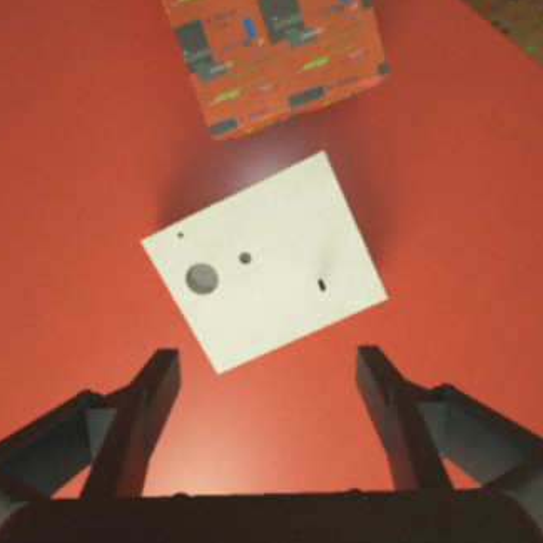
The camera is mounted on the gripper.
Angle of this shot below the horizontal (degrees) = 74
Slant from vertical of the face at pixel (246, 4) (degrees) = 90
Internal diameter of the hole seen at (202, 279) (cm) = 2.6
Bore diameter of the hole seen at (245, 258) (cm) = 1.0
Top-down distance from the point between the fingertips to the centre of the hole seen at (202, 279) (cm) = 5.3
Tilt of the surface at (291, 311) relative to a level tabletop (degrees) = 0
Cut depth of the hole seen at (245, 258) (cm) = 1.3
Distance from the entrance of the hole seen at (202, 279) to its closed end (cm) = 2.2
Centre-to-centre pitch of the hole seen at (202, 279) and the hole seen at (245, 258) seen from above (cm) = 3.7
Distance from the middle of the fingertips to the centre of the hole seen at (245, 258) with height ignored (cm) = 2.3
